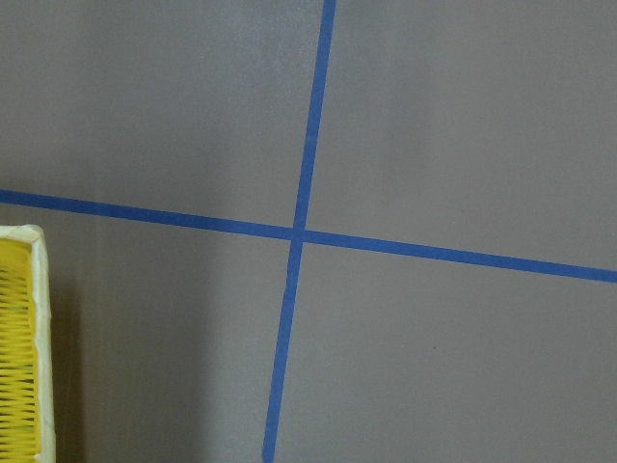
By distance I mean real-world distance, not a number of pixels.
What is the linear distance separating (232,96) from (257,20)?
0.213 ft

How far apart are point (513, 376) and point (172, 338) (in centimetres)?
28.9

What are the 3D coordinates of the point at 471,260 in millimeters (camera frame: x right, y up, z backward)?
(138, -26, -377)

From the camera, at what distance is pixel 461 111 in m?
0.37

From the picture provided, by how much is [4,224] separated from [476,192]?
1.240 ft

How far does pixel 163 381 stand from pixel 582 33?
1.505ft

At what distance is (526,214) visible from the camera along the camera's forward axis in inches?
15.01

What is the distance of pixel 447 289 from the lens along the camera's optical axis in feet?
1.23

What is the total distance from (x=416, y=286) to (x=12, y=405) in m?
0.33

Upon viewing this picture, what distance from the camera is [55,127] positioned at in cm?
34.3

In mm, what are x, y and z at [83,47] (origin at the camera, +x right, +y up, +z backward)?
(-175, 142, -345)

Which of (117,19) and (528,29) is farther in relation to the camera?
(528,29)

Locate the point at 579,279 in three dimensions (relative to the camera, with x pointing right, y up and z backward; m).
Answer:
(0.236, -0.043, -0.387)

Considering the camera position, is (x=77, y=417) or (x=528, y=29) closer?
(x=77, y=417)

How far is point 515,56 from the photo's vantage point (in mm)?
378

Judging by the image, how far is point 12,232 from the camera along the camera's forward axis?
271 millimetres

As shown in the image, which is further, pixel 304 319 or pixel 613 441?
pixel 613 441

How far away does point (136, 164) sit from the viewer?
1.147 feet

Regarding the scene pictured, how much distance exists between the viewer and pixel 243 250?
1.176 feet

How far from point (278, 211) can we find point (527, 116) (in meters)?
0.23

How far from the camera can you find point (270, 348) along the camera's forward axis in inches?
14.25
